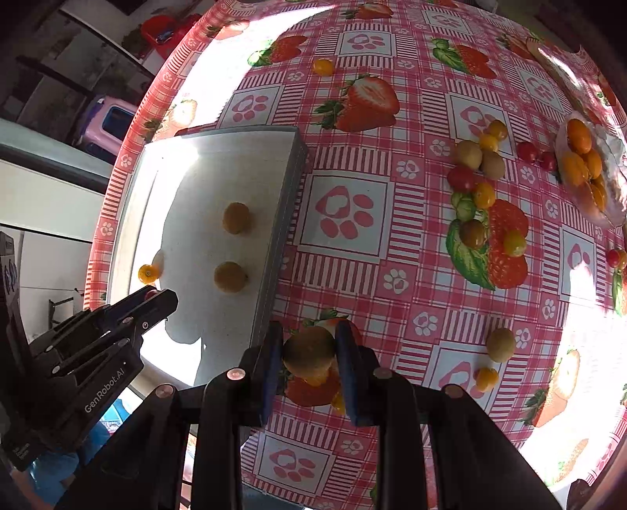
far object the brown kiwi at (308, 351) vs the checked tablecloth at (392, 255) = the checked tablecloth
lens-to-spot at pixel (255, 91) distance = 231 mm
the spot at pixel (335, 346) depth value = 111 mm
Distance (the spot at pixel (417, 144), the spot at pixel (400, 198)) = 58 mm
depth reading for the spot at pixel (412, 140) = 178 mm
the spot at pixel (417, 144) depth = 177 mm
